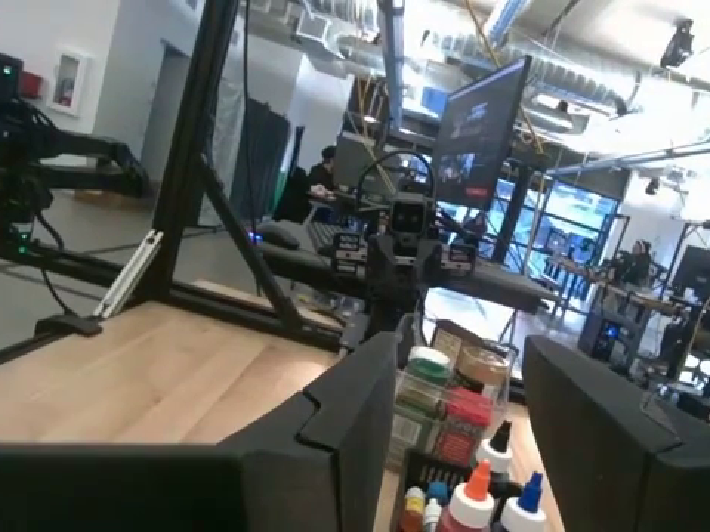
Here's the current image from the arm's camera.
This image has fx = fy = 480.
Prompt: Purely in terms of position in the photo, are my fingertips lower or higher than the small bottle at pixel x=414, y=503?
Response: higher

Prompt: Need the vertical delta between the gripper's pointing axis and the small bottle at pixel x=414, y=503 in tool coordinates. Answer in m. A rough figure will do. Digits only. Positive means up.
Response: -0.26

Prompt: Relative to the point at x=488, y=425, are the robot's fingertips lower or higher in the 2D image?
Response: higher

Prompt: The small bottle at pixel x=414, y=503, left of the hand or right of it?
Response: left

